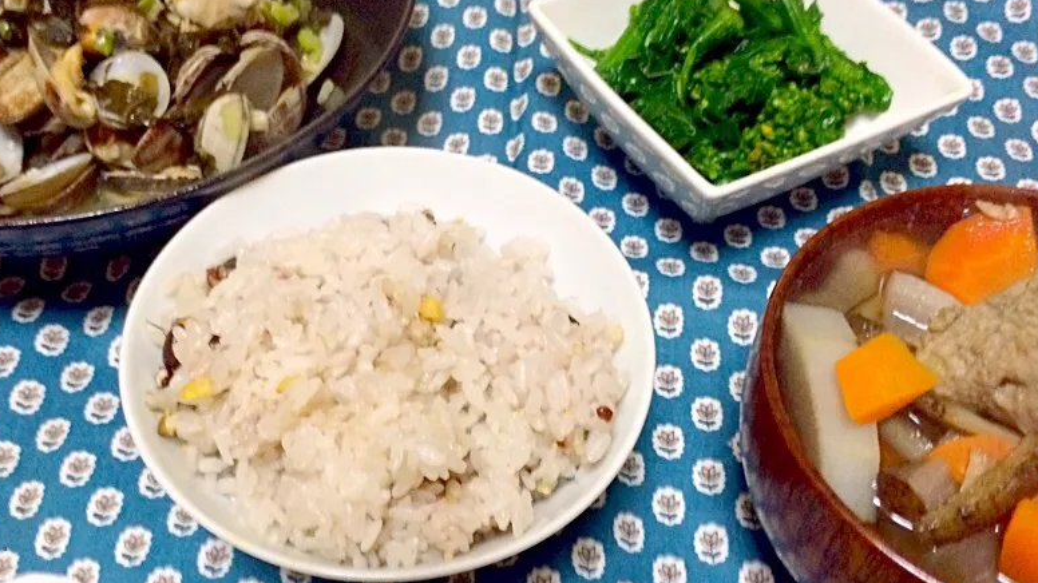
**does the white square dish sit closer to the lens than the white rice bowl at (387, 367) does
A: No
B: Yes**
A

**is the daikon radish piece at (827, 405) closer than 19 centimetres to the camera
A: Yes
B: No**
B

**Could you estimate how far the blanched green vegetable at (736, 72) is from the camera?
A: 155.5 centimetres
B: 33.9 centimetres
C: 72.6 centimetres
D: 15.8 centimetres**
B

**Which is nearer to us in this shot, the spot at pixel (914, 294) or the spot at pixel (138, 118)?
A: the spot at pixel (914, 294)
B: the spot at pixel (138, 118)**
A

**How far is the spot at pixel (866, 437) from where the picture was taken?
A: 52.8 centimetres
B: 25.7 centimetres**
B

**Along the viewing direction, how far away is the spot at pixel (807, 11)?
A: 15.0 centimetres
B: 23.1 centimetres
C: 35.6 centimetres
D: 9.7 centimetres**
C

